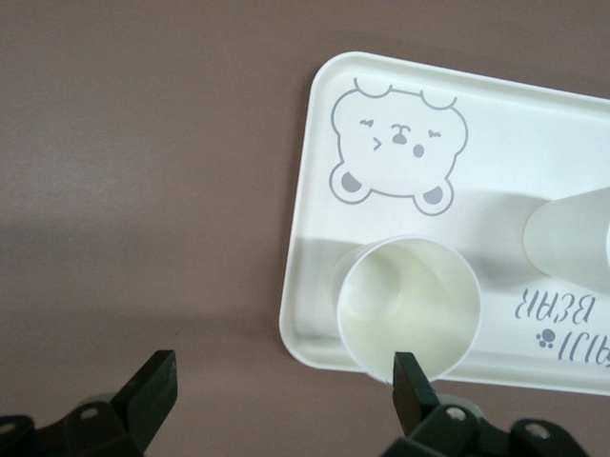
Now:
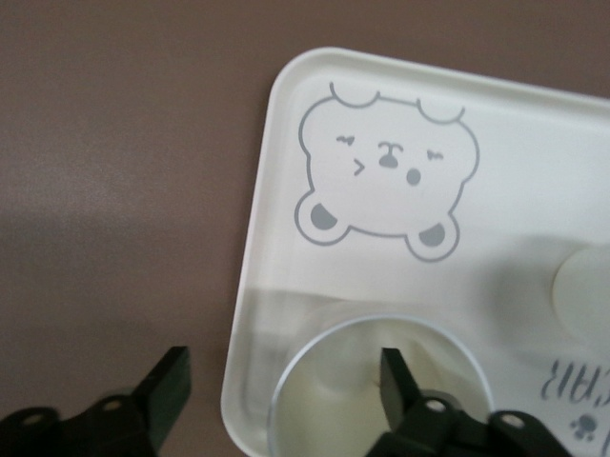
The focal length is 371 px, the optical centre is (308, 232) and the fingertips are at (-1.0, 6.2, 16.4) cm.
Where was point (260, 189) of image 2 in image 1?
[305, 162]
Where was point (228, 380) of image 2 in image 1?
[284, 306]
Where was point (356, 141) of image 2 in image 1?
[375, 123]
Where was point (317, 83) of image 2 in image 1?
[345, 78]
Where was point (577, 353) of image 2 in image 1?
[541, 283]
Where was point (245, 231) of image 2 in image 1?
[291, 195]
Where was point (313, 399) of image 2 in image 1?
[347, 319]
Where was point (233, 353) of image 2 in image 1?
[287, 287]
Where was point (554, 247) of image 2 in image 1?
[524, 203]
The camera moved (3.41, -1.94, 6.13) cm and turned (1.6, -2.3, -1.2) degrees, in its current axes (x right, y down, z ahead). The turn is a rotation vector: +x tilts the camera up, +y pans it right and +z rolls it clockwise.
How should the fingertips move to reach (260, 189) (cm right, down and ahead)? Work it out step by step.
Same point in image 1: (305, 162)
Lens distortion: small
Without the rotation = (305, 162) rotated by (-1.6, 2.3, 1.2) degrees = (321, 173)
Shift in x = 321 - 260 = 61 px
Pixels from centre = 321 - 308 = 13 px
Depth = (focal length * move right - pixels from centre * move ahead) / shift = (371 * 3.41 - 13 * 6.13) / 61 = (1265.11 - 79.69) / 61 = 1185.42 / 61 = 19.4 cm
Right of the camera = (x - centre x) * depth / focal length = (260 - 308) * 19.4 / 371 = -2.5 cm
Down from the camera = (y - centre y) * depth / focal length = (189 - 232) * 19.4 / 371 = -2.2 cm
Offset = (right, down, depth) - fingertips = (-2.5, -2.2, 19.4) - (-1.0, 6.2, 16.4) = (-1.5, -8.4, 3.0) cm
If I closed now, would that point be between the fingertips? no
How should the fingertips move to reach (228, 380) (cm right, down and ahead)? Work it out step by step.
Same point in image 1: (284, 306)
Lens distortion: small
Without the rotation = (284, 306) rotated by (-1.6, 2.3, 1.2) degrees = (297, 316)
Shift in x = 297 - 228 = 69 px
Pixels from centre = 297 - 308 = -11 px
Depth = (focal length * move right - pixels from centre * move ahead) / shift = (371 * 3.41 - (-11) * 6.13) / 69 = (1265.11 - (-67.43)) / 69 = 1332.54 / 69 = 19.3 cm
Right of the camera = (x - centre x) * depth / focal length = (228 - 308) * 19.3 / 371 = -4.2 cm
Down from the camera = (y - centre y) * depth / focal length = (380 - 232) * 19.3 / 371 = 7.7 cm
Offset = (right, down, depth) - fingertips = (-4.2, 7.7, 19.3) - (-1.0, 6.2, 16.4) = (-3.2, 1.5, 2.9) cm
If I closed now, would that point be between the fingertips? no
